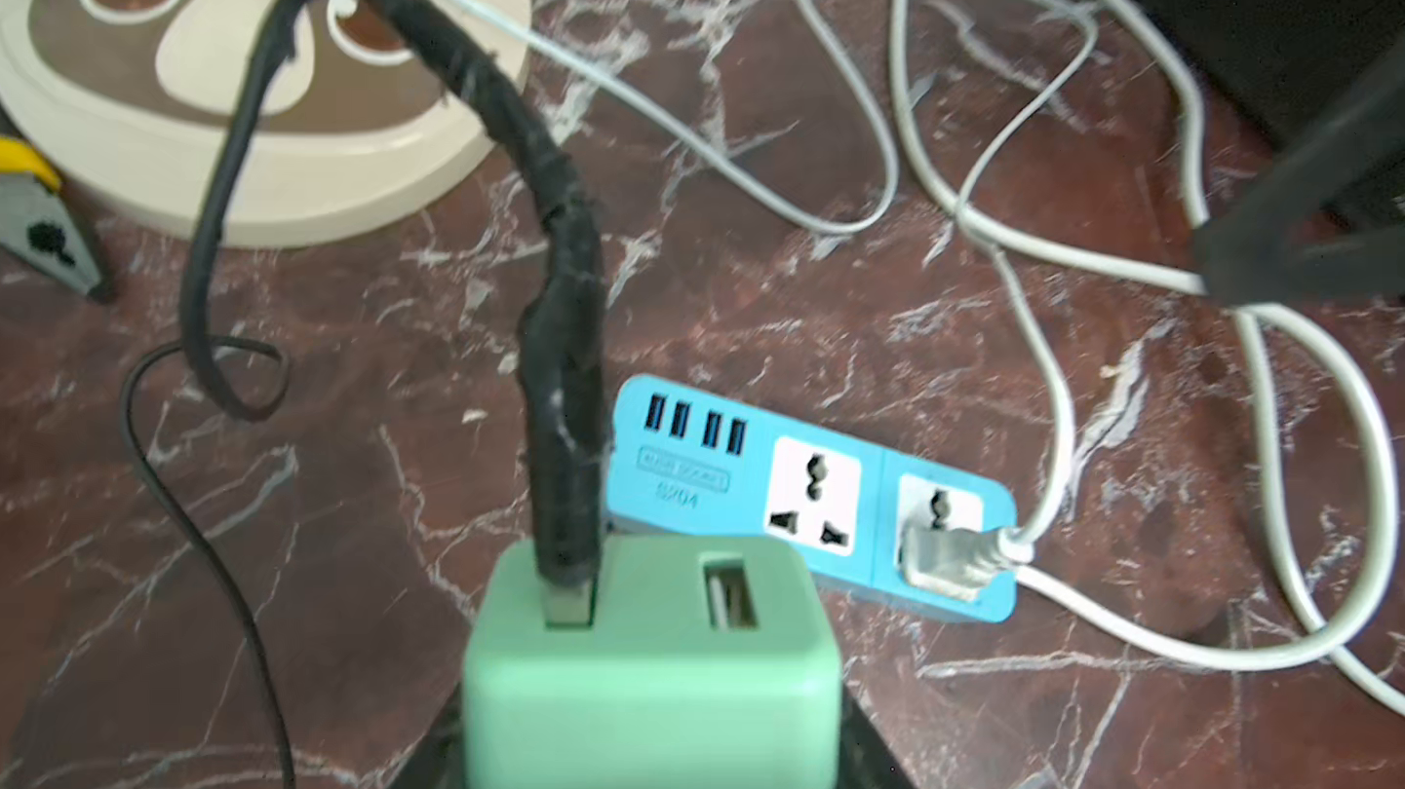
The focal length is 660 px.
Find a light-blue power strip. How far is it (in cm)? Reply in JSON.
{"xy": [717, 469], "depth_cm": 23.7}
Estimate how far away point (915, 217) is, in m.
0.330
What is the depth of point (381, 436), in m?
0.250
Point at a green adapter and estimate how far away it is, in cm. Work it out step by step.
Position in the image: (651, 726)
Opposite edges: (463, 725), (839, 725)
Apparent span = 839 - 463 = 376 px
True span ≈ 3.8 cm
Distance from the camera = focal length × true span / apparent span = 660 × 3.8 / 376 = 6.7 cm
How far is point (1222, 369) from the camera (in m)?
0.332
